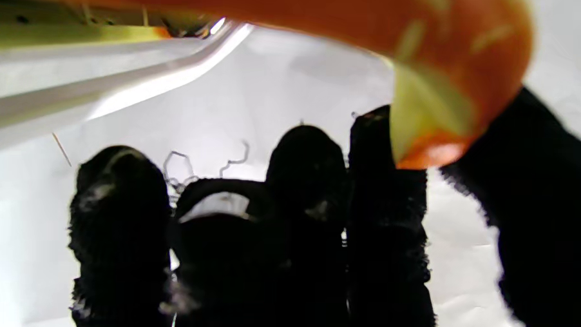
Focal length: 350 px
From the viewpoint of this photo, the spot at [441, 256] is 25.4 inches away.
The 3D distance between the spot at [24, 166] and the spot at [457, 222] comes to 29.6 inches.
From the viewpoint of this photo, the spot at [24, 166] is 23.1 inches away.
